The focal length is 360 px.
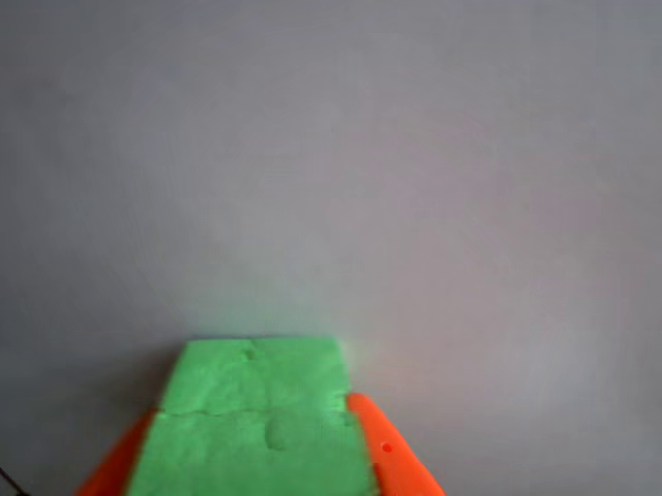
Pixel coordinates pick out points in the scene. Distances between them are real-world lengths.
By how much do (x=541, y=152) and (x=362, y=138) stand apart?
2.4 centimetres

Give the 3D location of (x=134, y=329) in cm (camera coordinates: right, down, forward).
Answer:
(-3.1, 1.2, 5.7)

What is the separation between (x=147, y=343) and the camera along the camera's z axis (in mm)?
59

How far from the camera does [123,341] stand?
5.8cm

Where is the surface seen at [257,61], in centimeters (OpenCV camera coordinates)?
(-0.8, -2.3, 4.2)

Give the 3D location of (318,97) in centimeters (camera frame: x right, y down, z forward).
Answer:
(-0.1, -1.9, 4.4)

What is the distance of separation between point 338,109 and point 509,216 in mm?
29

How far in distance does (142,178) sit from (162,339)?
26mm

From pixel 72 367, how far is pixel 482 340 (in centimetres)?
6.9

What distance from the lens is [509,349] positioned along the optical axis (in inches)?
2.47

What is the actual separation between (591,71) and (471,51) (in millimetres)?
16

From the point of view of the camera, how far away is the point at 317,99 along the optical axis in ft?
0.146

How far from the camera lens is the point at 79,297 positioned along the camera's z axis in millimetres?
55

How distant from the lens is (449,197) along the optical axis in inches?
1.99

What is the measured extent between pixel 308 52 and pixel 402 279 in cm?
3.4

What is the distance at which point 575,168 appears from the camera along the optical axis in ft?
0.164

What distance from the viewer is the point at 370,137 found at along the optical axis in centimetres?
4.7

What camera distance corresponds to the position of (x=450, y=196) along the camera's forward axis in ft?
0.166
